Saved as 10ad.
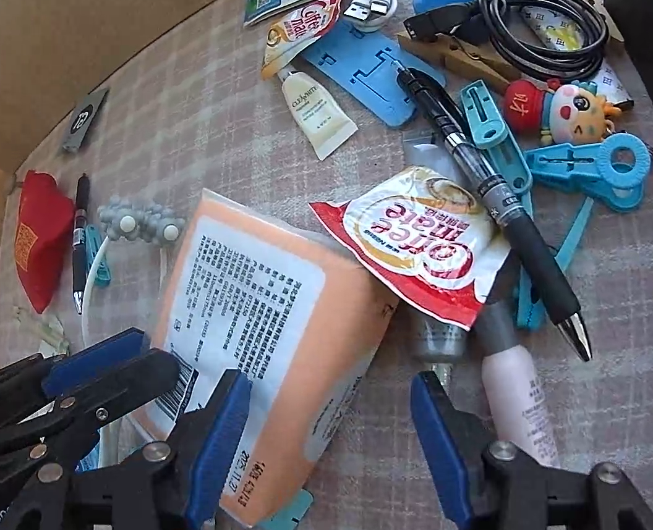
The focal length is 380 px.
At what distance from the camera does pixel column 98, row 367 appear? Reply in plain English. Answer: In this image, the depth of pixel column 98, row 367 is roughly 15.8 centimetres.
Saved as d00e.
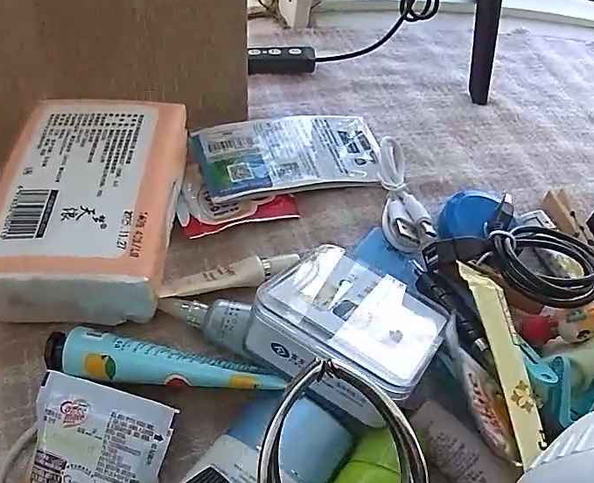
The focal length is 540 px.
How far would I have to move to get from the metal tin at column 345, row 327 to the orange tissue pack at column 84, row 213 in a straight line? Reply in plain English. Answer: A string stretched from the metal tin at column 345, row 327 to the orange tissue pack at column 84, row 213 would measure 11.9 centimetres.
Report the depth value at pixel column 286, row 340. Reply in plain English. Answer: In camera coordinates, pixel column 286, row 340 has a depth of 20.1 centimetres.
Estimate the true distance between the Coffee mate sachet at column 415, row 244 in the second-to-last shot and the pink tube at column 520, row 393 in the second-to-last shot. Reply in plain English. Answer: The straight-line distance between the Coffee mate sachet at column 415, row 244 in the second-to-last shot and the pink tube at column 520, row 393 in the second-to-last shot is 6.4 centimetres.
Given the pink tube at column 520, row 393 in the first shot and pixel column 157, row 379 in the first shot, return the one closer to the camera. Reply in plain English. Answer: Between the pink tube at column 520, row 393 in the first shot and pixel column 157, row 379 in the first shot, the one that comes first in depth is the pink tube at column 520, row 393 in the first shot.
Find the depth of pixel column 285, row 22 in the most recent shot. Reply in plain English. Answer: From the lens, pixel column 285, row 22 in the most recent shot is about 39.8 centimetres away.
